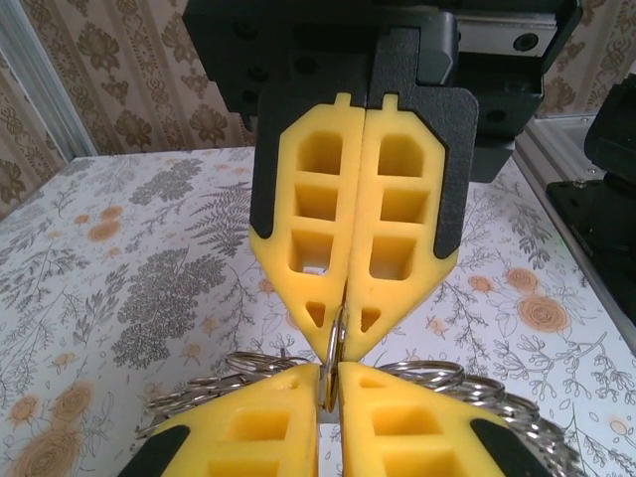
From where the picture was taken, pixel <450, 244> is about 9.1 cm away.
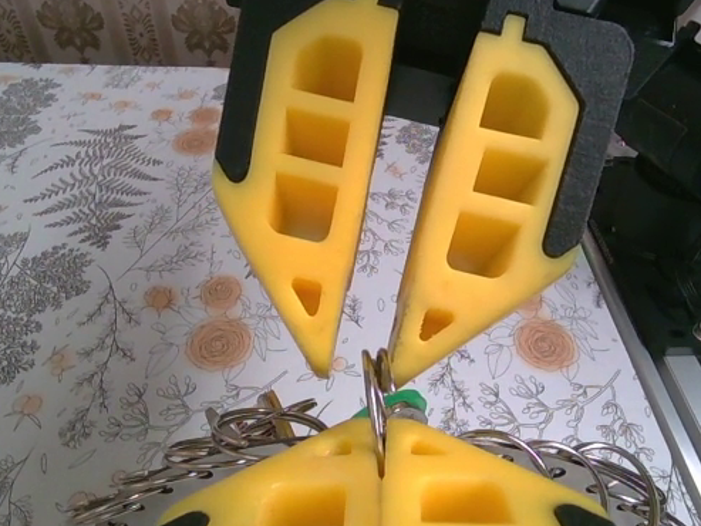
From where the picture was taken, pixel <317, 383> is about 32.5 cm away.
